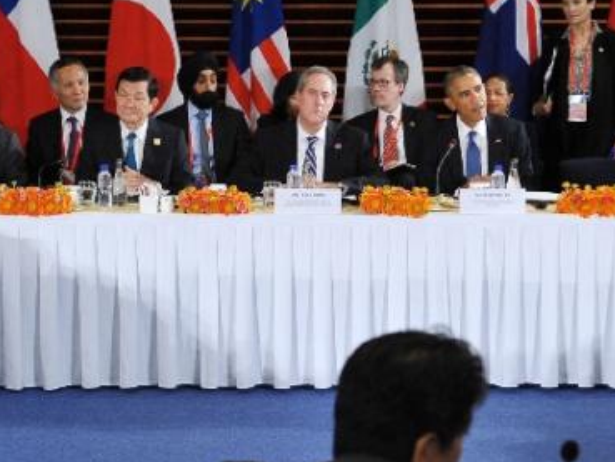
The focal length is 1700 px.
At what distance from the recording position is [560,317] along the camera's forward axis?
6.65m

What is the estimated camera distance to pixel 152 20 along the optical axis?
8.60 metres

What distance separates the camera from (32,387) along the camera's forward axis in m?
6.70

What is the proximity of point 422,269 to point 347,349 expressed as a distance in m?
0.43

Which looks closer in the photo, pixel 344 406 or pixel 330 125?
pixel 344 406

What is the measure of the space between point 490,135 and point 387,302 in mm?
1258

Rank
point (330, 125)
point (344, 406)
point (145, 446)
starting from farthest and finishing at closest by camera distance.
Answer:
point (330, 125) → point (145, 446) → point (344, 406)

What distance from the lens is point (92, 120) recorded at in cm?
750

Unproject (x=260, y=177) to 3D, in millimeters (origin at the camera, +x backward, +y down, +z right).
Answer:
(-7441, -233, -205)

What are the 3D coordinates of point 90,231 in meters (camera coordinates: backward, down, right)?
(-6.55, 0.00, -0.84)

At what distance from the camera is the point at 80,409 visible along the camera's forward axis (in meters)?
6.42

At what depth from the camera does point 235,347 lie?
21.8 ft

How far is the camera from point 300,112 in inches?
287

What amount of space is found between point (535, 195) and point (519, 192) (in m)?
0.44

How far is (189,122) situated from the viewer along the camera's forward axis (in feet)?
26.1

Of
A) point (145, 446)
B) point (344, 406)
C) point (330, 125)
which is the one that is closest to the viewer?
point (344, 406)

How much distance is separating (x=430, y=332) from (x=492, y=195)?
4335 millimetres

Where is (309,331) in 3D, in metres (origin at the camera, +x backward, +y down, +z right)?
(-6.63, 0.39, 0.01)

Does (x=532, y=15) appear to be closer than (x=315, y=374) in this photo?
No

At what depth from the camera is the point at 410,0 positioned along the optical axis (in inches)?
347

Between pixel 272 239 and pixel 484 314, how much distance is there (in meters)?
0.87

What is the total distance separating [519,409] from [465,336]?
1.13ft

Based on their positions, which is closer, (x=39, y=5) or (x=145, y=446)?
(x=145, y=446)
